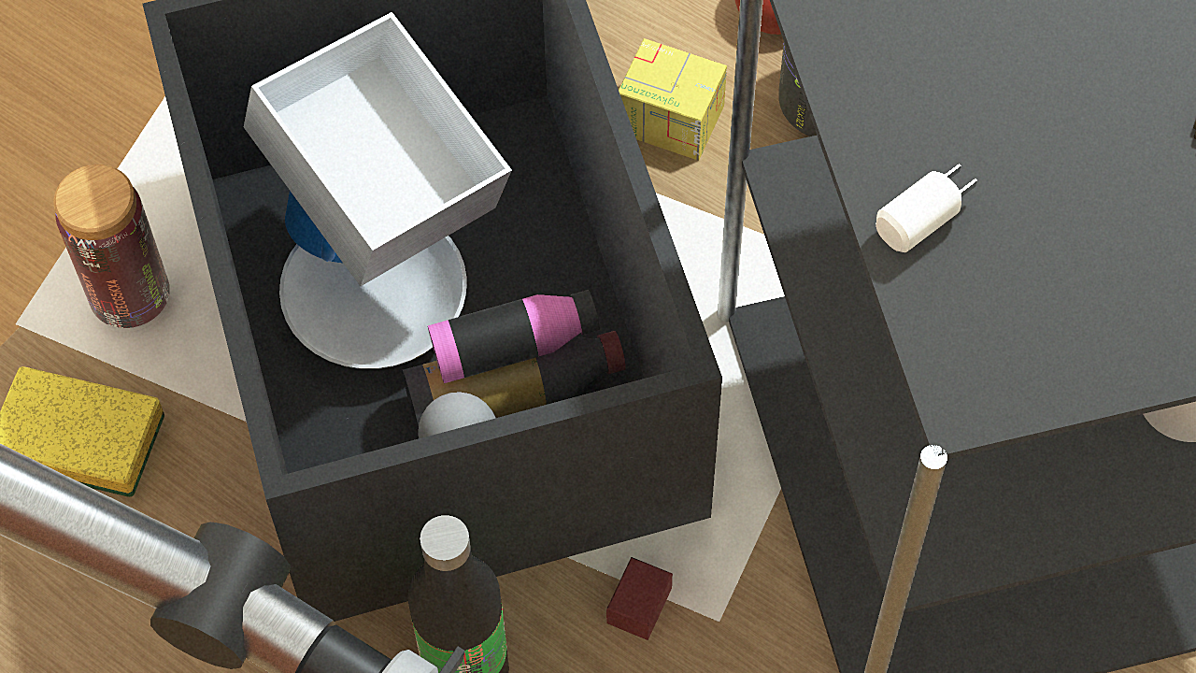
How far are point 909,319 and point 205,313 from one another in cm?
69.4

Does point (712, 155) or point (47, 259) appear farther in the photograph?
point (47, 259)

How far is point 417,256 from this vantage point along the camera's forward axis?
178.3 centimetres

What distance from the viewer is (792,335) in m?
1.756

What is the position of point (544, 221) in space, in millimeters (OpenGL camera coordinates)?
(-42, 89, -1810)

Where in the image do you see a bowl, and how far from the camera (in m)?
(374, 308), 1.770 m

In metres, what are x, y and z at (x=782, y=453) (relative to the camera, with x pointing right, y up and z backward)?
(0.135, -0.086, -1.709)

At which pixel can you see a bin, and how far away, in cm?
(376, 148), 166.9 cm

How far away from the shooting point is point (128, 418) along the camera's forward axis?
1707 millimetres

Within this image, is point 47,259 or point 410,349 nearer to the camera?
point 410,349

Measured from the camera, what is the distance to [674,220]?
5.951 ft

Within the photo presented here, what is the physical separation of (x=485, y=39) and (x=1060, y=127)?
58.1 centimetres

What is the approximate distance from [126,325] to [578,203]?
1.175ft

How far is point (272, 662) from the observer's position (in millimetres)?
1451

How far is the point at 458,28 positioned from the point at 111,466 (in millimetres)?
414

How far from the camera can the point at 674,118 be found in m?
1.801

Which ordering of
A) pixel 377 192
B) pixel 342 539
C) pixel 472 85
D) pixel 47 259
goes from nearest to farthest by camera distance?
1. pixel 342 539
2. pixel 377 192
3. pixel 472 85
4. pixel 47 259

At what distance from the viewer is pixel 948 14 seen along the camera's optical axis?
4.468ft

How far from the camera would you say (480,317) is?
5.451 ft
